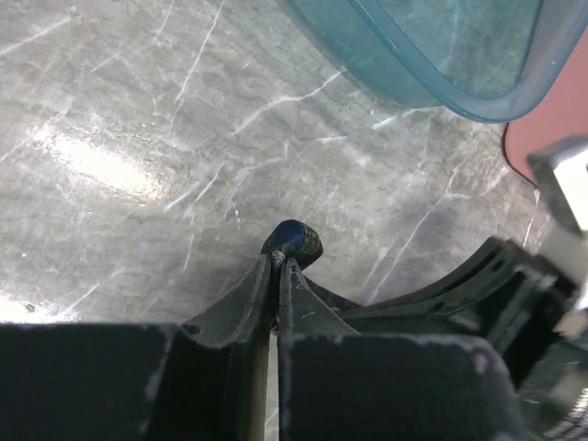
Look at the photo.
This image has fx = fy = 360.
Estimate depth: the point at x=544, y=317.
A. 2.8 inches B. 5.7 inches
B
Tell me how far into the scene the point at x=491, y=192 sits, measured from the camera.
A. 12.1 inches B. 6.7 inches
A
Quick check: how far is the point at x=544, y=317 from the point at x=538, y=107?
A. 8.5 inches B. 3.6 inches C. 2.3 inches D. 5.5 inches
A
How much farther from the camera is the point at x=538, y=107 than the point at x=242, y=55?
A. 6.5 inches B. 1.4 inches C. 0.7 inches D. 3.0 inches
D
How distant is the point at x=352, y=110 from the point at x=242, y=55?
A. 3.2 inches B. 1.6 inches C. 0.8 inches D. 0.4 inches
A
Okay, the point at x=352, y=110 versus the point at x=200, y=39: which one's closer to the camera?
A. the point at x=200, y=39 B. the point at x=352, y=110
A
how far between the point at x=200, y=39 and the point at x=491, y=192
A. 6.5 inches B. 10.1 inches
B
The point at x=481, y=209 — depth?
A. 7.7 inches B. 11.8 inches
B
